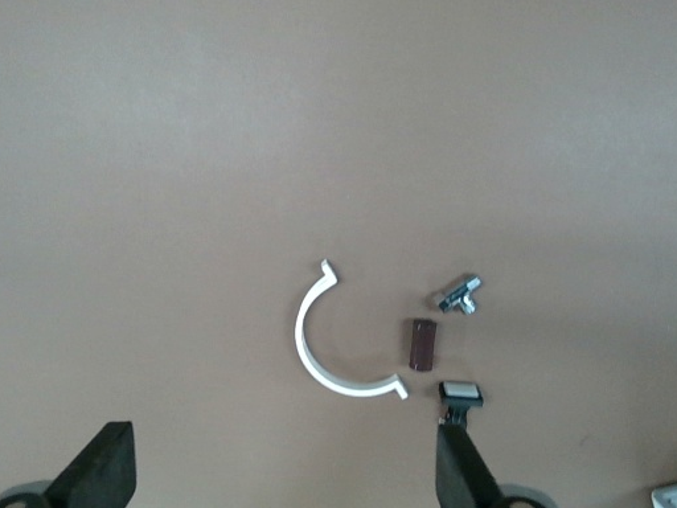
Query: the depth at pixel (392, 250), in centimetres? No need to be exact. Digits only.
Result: 63
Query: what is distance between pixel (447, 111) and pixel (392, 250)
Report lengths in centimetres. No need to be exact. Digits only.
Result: 18
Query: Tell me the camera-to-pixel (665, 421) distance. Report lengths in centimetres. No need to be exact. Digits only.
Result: 67
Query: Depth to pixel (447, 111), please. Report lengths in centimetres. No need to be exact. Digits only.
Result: 60
